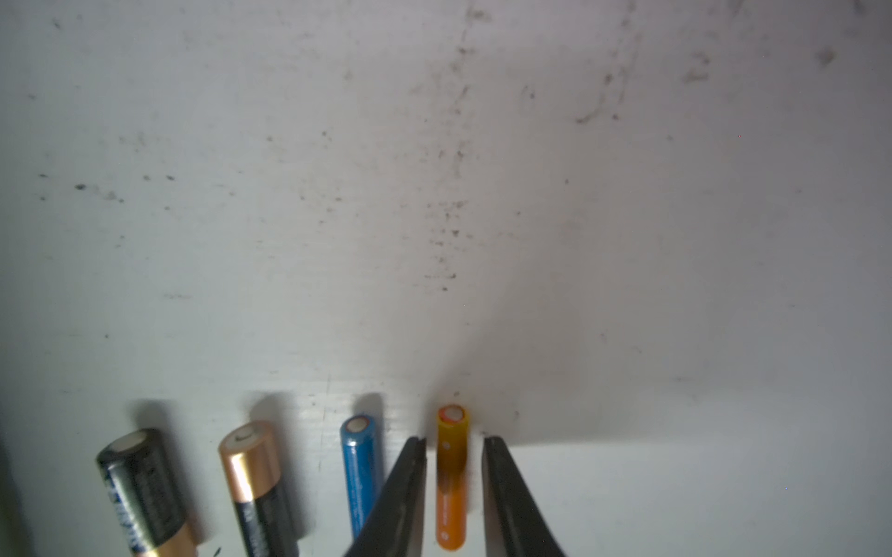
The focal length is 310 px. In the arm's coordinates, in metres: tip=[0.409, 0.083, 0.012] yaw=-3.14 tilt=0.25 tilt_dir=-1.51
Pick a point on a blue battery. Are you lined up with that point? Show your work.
Blue battery: at (357, 430)
Where the gripper would land: (448, 455)
Error right in the image: about -0.027 m
Error up in the image: about 0.009 m
Image right, in the arm's axes = (cos(yaw), sin(yaw)) = (cos(-3.14), sin(-3.14)) = (-1.000, -0.002)
Image up, in the arm's axes = (-sin(yaw), cos(yaw)) = (0.002, -1.000)
Move = error right * image right + error up * image up = -0.027 * (-1.000, -0.002) + 0.009 * (0.002, -1.000) = (0.027, -0.009) m
Target = tip + move = (0.409, 0.083) + (0.027, -0.009) = (0.436, 0.074) m
Length of the move = sqrt(0.027^2 + (-0.009)^2) = 0.028 m
Lined up (within 0.02 m)? 0.028 >= 0.02, so no
